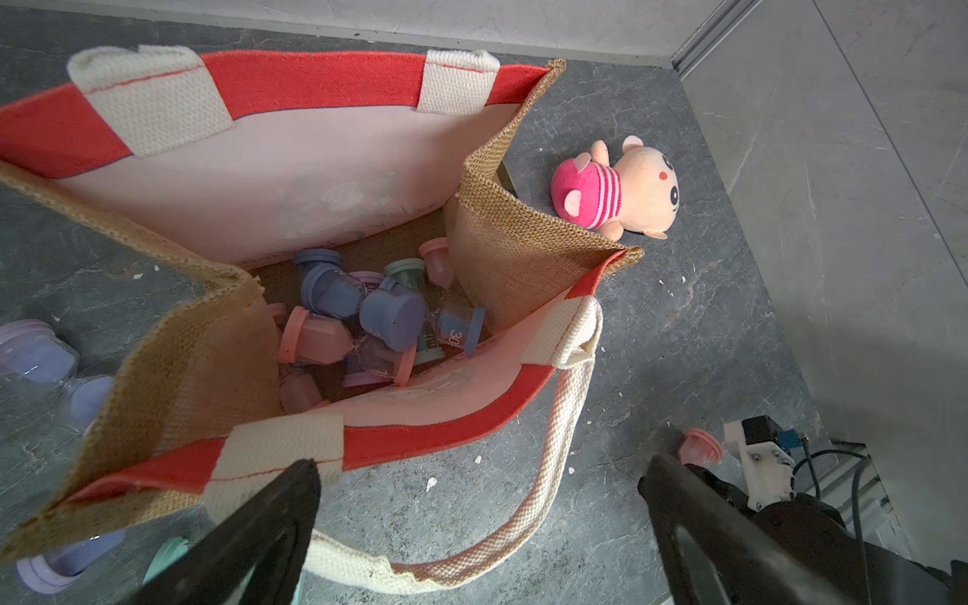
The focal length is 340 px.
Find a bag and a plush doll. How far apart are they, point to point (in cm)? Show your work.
Bag: at (237, 158), depth ≈ 16.6 cm
Plush doll: at (620, 198), depth ≈ 43.3 cm
Offset across the image ≈ 30.0 cm
Depth offset = 43.3 − 16.6 = 26.7 cm
Straight-line distance = √(offset across the image² + depth offset²) = √(30.0² + 26.7²) = 40.2 cm
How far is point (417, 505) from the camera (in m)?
0.328
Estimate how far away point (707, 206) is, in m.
0.595
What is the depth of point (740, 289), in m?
0.564
